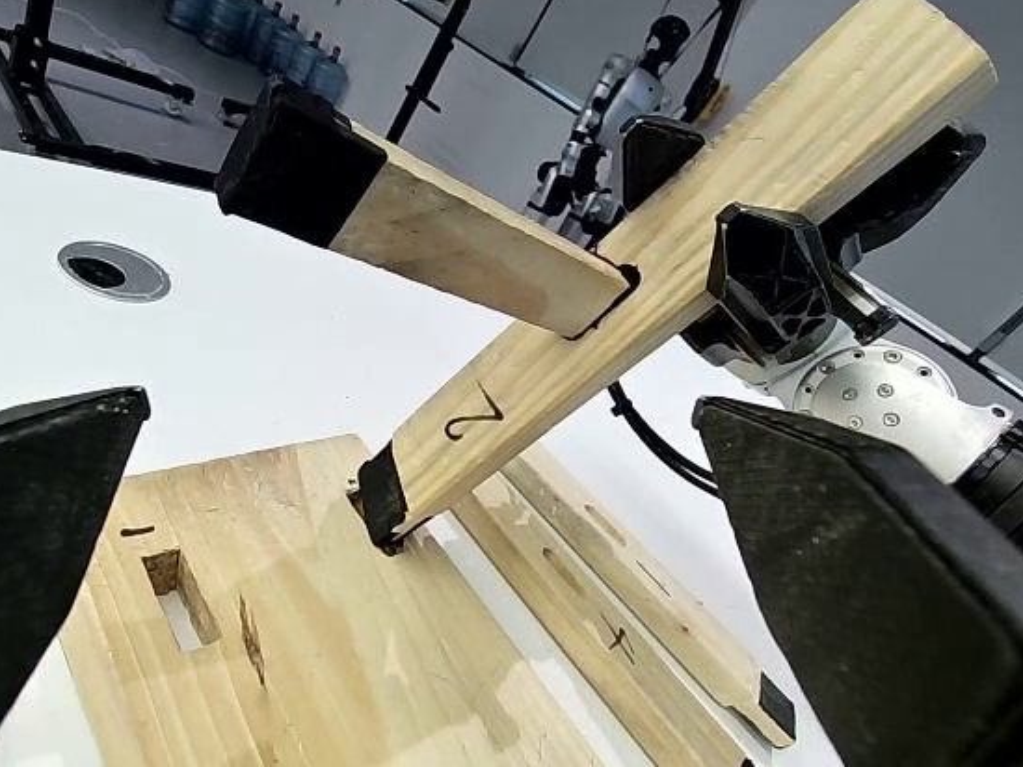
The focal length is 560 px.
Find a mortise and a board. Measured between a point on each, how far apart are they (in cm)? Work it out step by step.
Mortise: pixel (177, 589), depth ≈ 18.9 cm
Board: pixel (346, 654), depth ≈ 19.4 cm
Offset across the image ≈ 6.1 cm
Depth offset = 19.4 - 18.9 = 0.5 cm
Total distance = √(offset across the image² + depth offset²) = √(6.1² + 0.5²) = 6.1 cm
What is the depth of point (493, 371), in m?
0.212
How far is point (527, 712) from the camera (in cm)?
21.1
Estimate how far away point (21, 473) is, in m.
0.067
